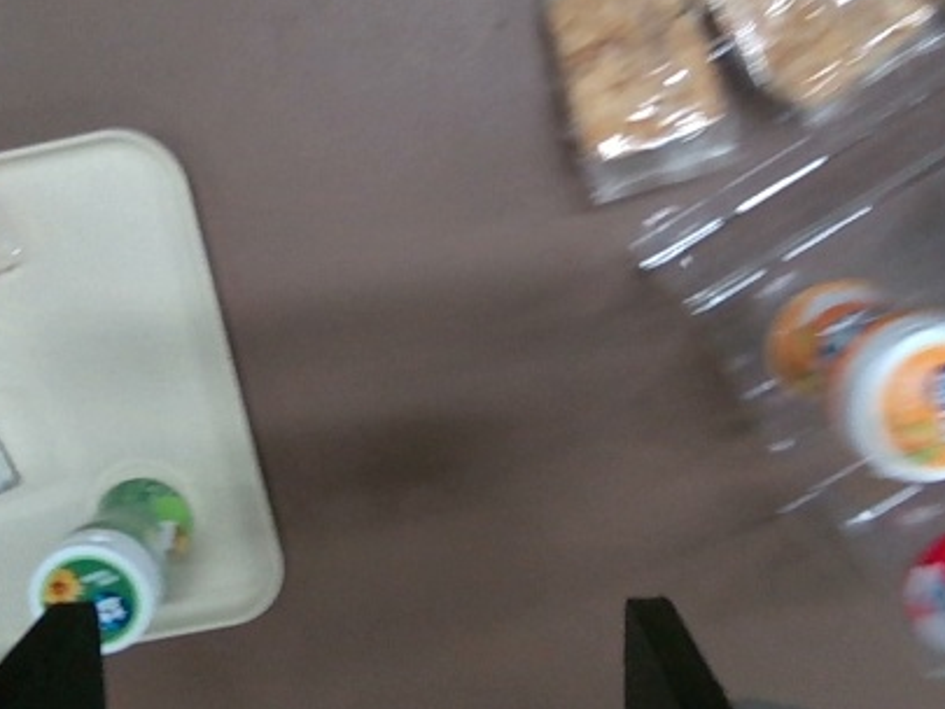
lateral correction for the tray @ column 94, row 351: Left.
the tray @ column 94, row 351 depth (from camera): 18.2 inches.
